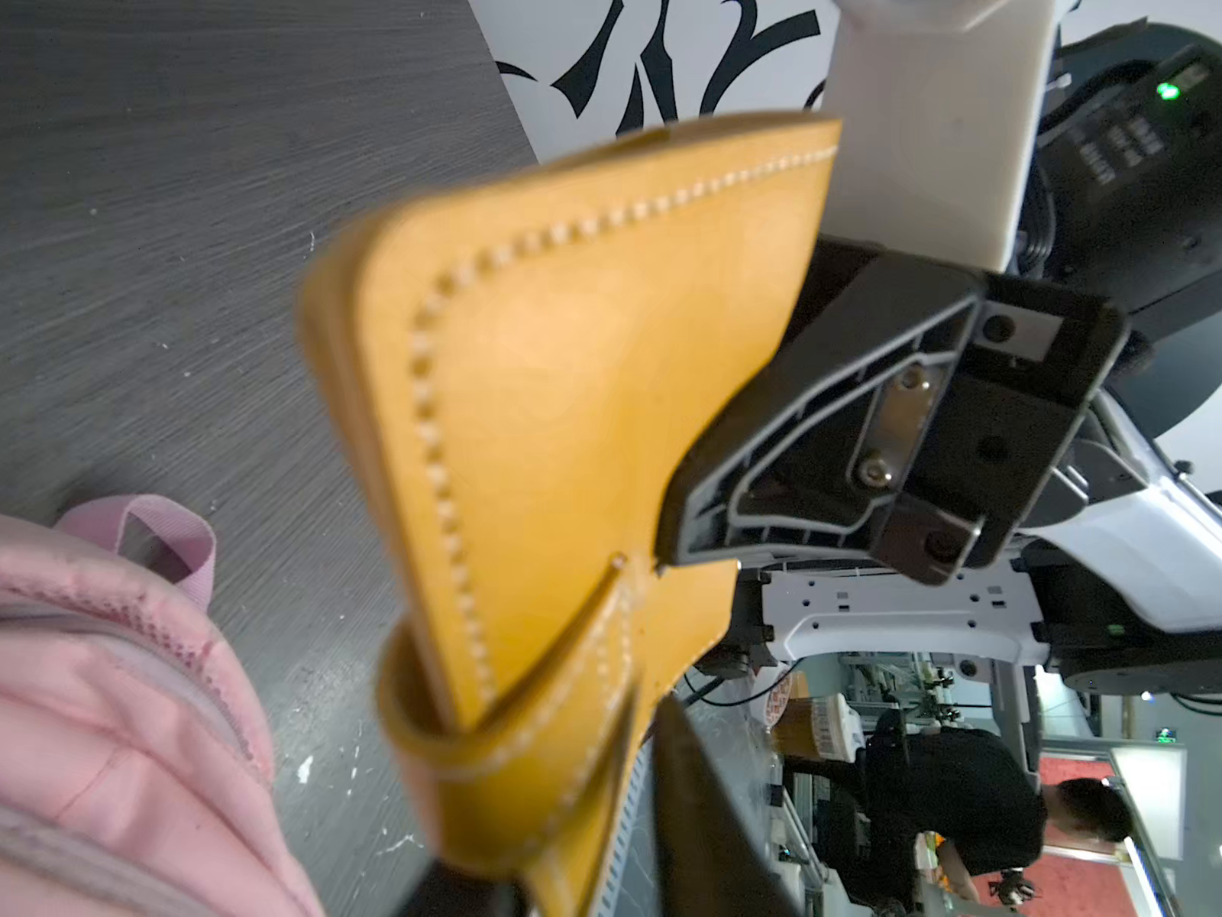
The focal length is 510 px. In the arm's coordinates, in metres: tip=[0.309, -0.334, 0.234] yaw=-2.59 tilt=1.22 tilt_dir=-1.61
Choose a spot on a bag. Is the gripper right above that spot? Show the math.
Bag: at (56, 743)
Where the gripper would land: (209, 717)
Offset right in the picture ≈ -0.037 m
Offset up in the picture ≈ -0.004 m
Picture right, in the arm's axes = (cos(yaw), sin(yaw)) = (cos(-2.59), sin(-2.59)) = (-0.852, -0.524)
Picture up, in the arm's axes = (-sin(yaw), cos(yaw)) = (0.524, -0.852)
Move = offset right · picture right + offset up · picture up = -0.037 · (-0.852, -0.524) + (-0.004) · (0.524, -0.852) = (0.029, 0.023) m
Goal = tip + move = (0.309, -0.334) + (0.029, 0.023) = (0.338, -0.311) m
Distance to move = √(0.029² + 0.023²) = 0.037 m
Lined up (within 0.02 m)? 0.037 ≥ 0.02, so no
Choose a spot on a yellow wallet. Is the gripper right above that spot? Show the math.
Yellow wallet: at (539, 322)
Where the gripper would land: (209, 717)
Offset right in the picture ≈ -0.059 m, after correcting for the viewing angle (in raw pixels, the point is right of the landing spot)
Offset up in the picture ≈ 0.036 m
Picture right, in the arm's axes = (cos(yaw), sin(yaw)) = (cos(-2.59), sin(-2.59)) = (-0.852, -0.524)
Picture up, in the arm's axes = (-sin(yaw), cos(yaw)) = (0.524, -0.852)
Move = offset right · picture right + offset up · picture up = -0.059 · (-0.852, -0.524) + 0.036 · (0.524, -0.852) = (0.069, 0.000) m
Goal = tip + move = (0.309, -0.334) + (0.069, 0.000) = (0.378, -0.334) m
Distance to move = √(0.069² + 0.000²) = 0.069 m
Lined up (within 0.02 m)? 0.069 ≥ 0.02, so no
